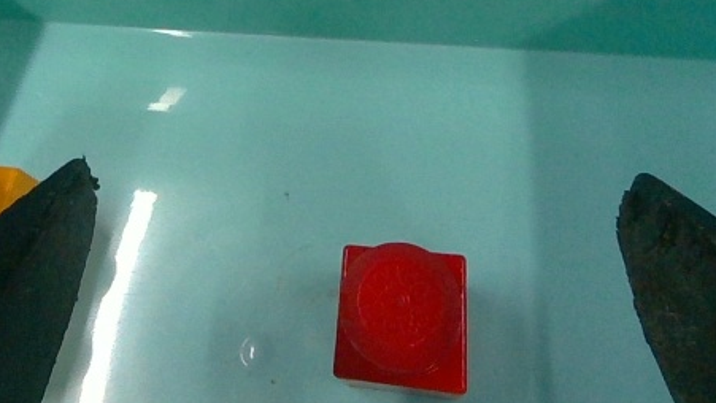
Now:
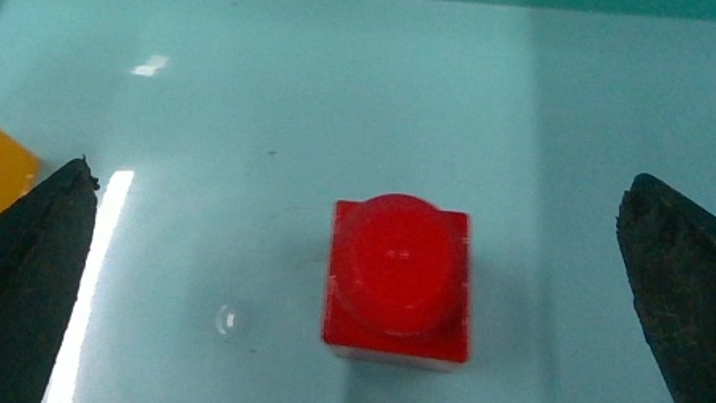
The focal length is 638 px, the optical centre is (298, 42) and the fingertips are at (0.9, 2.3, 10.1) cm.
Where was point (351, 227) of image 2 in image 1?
[357, 273]
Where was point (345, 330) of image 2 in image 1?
[354, 366]
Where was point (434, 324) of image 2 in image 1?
[433, 361]
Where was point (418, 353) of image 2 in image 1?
[419, 386]
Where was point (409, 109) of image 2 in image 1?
[412, 150]
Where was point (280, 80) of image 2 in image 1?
[291, 124]
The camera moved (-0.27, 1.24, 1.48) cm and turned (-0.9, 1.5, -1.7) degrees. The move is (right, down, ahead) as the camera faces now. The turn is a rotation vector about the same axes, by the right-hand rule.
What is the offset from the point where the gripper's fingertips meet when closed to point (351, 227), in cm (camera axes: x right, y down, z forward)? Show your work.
Same point in image 1: (357, 273)
Lens distortion: small
Without the rotation = (357, 273) rotated by (0.9, -1.5, 1.7) degrees = (333, 263)
Disparity in y = 263 - 227 = 36 px
Pixels from centre = 263 - 42 = 221 px
Depth = (focal length * move down - pixels from centre * move ahead) / disparity = (638 * 1.24 - 221 * 1.48) / 36 = (791.12 - 327.08) / 36 = 464.04 / 36 = 12.9 cm
Right of the camera = (x - centre x) * depth / focal length = (351 - 298) * 12.9 / 638 = 1.1 cm
Down from the camera = (y - centre y) * depth / focal length = (227 - 42) * 12.9 / 638 = 3.7 cm
From the fingertips = (right, down, depth) - fingertips = (1.1, 3.7, 12.9) - (0.9, 2.3, 10.1) = (0.2, 1.4, 2.8) cm
Would closing now pinch that exact spot? no
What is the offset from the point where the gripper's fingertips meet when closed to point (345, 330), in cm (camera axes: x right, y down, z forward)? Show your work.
Same point in image 1: (354, 366)
Lens distortion: small
Without the rotation = (354, 366) rotated by (0.9, -1.5, 1.7) degrees = (327, 354)
Disparity in y = 354 - 330 = 24 px
Pixels from centre = 354 - 42 = 312 px
Depth = (focal length * move down - pixels from centre * move ahead) / disparity = (638 * 1.24 - 312 * 1.48) / 24 = (791.12 - 461.76) / 24 = 329.36 / 24 = 13.7 cm
Right of the camera = (x - centre x) * depth / focal length = (345 - 298) * 13.7 / 638 = 1.0 cm
Down from the camera = (y - centre y) * depth / focal length = (330 - 42) * 13.7 / 638 = 6.2 cm
From the fingertips = (right, down, depth) - fingertips = (1.0, 6.2, 13.7) - (0.9, 2.3, 10.1) = (0.1, 3.9, 3.6) cm
Would closing now pinch that exact spot? no
